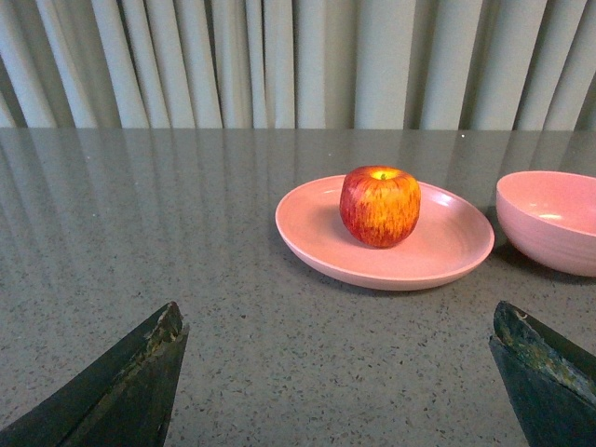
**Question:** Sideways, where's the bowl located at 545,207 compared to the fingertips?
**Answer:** It comes to 9.4 inches to the right.

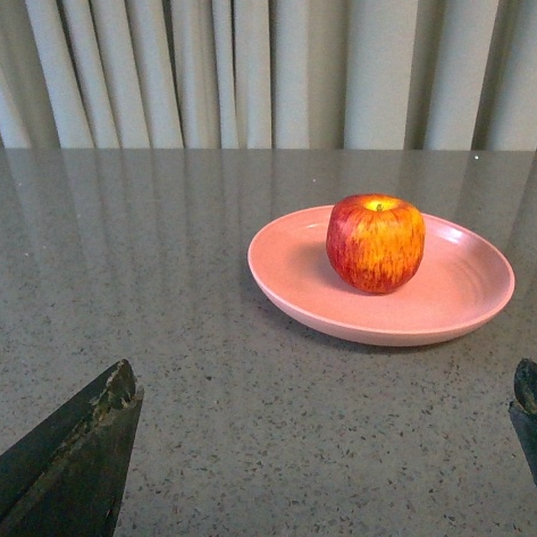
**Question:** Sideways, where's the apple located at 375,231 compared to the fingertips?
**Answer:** It comes to 2.3 inches to the right.

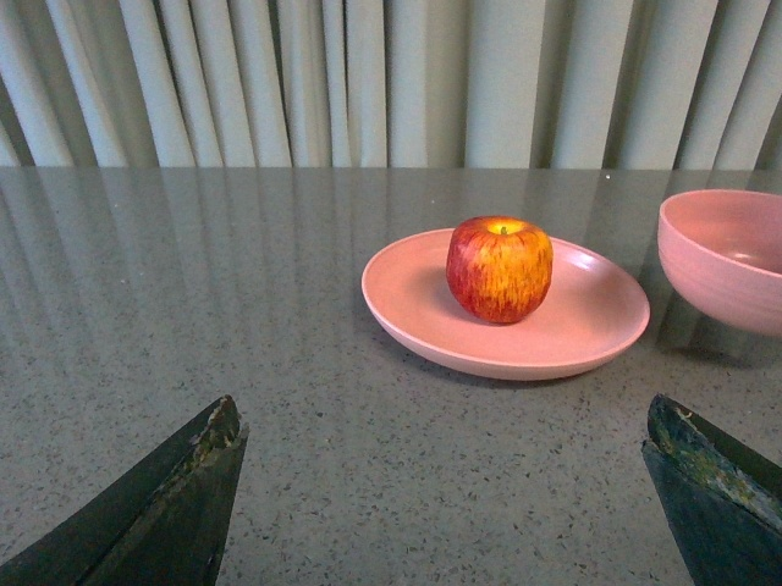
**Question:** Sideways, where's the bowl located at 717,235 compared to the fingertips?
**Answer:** It comes to 9.6 inches to the right.

